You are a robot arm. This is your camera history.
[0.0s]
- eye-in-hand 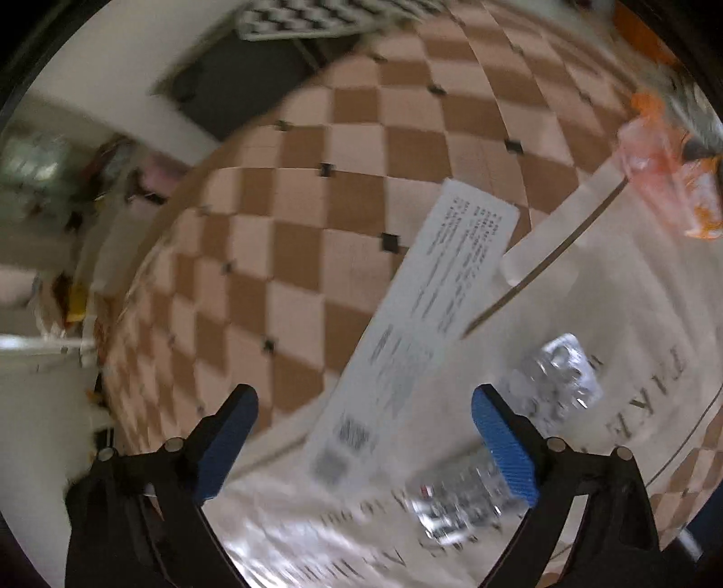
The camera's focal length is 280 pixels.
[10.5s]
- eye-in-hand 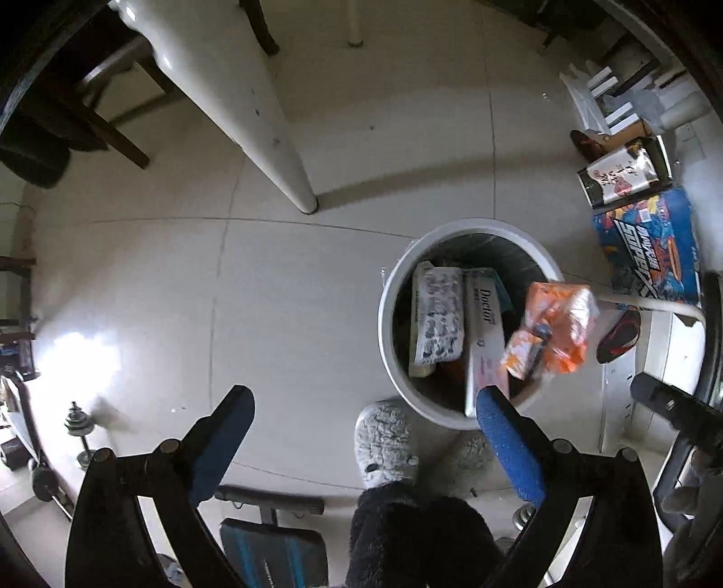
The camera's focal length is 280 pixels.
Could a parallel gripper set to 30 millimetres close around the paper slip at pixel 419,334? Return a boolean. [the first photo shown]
False
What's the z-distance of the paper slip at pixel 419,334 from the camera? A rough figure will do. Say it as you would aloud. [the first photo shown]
One hundred seventy-one millimetres
